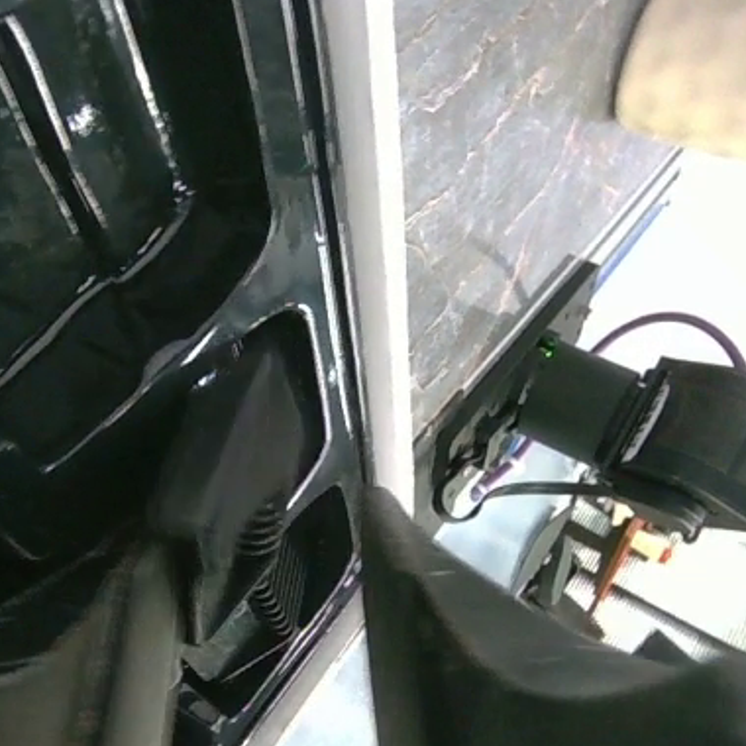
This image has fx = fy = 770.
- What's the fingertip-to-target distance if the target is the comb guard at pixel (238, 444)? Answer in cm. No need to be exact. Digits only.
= 4
